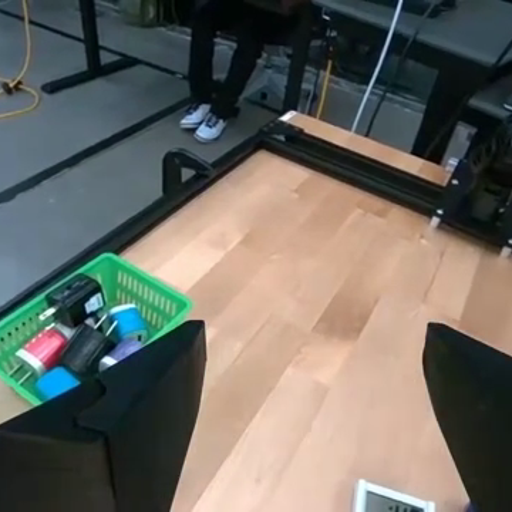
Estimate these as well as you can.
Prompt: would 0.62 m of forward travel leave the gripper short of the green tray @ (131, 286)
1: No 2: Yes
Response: 1

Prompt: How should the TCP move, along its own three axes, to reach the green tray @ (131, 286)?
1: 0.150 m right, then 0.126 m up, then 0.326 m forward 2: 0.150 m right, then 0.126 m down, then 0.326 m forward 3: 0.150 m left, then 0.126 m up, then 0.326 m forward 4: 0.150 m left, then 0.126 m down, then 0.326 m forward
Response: 4

